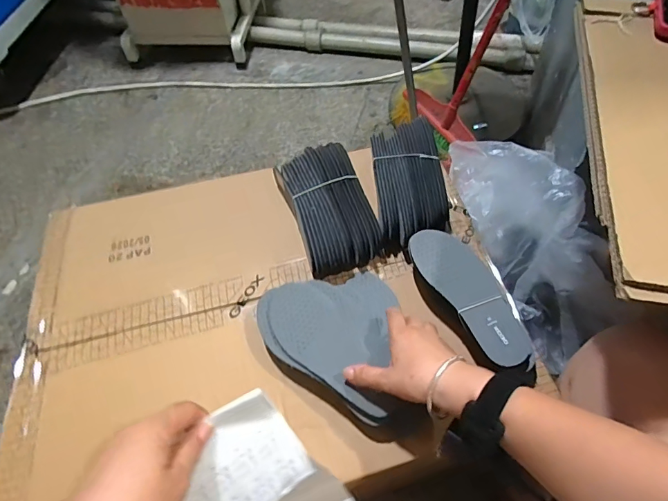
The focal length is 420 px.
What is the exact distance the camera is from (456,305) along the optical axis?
48.3 centimetres

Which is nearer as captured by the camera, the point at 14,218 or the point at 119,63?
the point at 14,218

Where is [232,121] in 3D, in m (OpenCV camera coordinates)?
(-0.308, -0.405, 1.344)

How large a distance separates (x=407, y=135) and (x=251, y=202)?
0.264m

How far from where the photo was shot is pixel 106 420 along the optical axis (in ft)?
1.658

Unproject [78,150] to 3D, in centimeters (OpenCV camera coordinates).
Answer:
(-74.3, -29.7, 132.5)

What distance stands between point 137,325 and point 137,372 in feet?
0.207

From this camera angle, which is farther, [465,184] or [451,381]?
[465,184]

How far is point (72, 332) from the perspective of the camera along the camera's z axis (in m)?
0.569

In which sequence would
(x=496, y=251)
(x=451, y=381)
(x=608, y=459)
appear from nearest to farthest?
(x=608, y=459), (x=451, y=381), (x=496, y=251)

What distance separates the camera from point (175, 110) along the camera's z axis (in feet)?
4.565

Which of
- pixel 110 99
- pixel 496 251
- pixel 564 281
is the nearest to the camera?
pixel 564 281

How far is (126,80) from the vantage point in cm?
151.7

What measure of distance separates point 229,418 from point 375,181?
362 mm

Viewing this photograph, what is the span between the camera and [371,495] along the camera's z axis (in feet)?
1.432

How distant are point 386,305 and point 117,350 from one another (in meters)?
0.334

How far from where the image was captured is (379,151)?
63.1 centimetres

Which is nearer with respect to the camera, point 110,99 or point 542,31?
point 542,31

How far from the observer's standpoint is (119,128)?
1370 mm

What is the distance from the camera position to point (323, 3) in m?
1.729

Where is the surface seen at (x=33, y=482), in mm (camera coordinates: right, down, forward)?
(-302, 236, 475)

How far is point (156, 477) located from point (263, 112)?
4.065ft

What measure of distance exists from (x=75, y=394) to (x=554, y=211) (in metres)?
0.767
